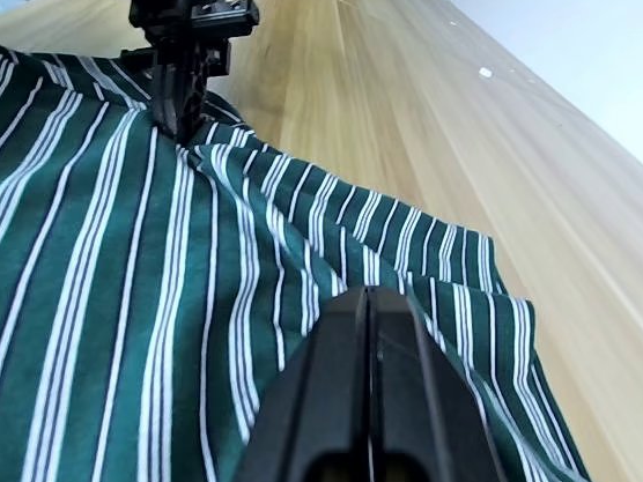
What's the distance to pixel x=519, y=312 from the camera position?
22.5 cm

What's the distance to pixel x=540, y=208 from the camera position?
37.9 cm

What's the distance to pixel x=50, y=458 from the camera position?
12.0 cm

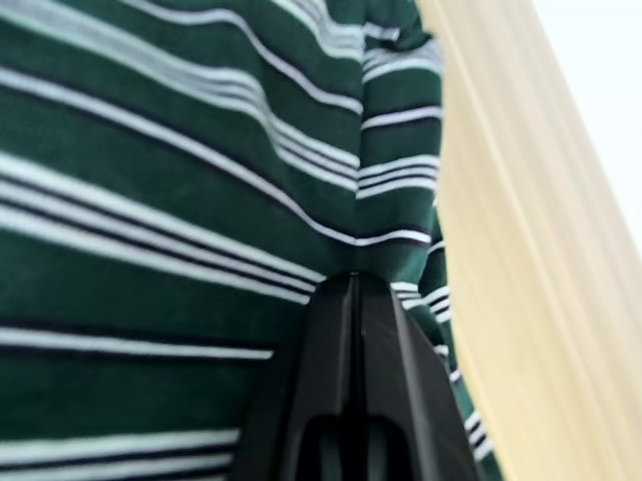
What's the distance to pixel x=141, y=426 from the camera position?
6.4 cm

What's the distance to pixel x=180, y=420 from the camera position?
6.9 cm

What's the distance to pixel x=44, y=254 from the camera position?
6.1 cm

